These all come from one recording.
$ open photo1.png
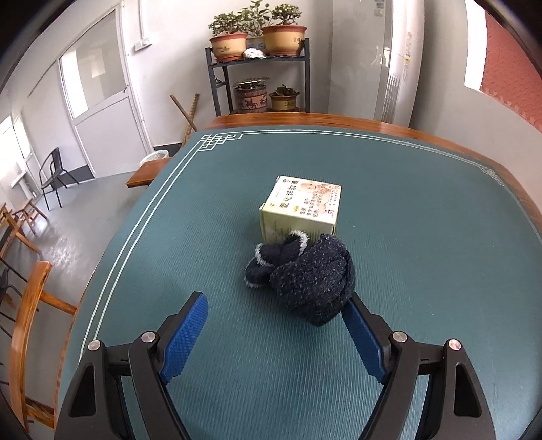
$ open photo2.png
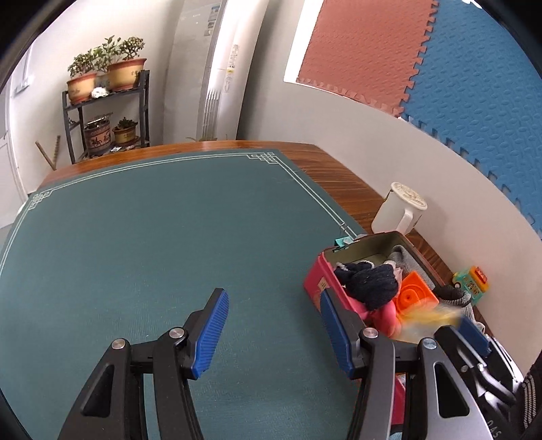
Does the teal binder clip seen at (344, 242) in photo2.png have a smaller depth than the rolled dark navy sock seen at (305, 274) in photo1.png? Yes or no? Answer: No
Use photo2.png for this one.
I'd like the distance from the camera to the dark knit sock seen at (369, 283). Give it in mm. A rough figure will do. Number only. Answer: 183
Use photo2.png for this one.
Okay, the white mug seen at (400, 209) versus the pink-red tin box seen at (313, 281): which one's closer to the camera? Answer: pink-red tin box
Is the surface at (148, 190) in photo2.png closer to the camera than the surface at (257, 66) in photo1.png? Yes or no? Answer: Yes
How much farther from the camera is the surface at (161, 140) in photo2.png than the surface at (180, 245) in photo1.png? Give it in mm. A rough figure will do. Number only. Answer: 1066
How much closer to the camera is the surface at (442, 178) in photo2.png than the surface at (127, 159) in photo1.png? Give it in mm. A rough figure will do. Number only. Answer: 1365
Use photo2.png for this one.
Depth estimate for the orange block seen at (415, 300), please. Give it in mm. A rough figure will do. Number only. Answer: 191
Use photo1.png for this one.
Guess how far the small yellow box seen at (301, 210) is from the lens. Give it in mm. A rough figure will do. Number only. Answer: 132
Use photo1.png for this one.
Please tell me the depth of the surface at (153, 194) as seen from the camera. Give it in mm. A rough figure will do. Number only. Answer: 239
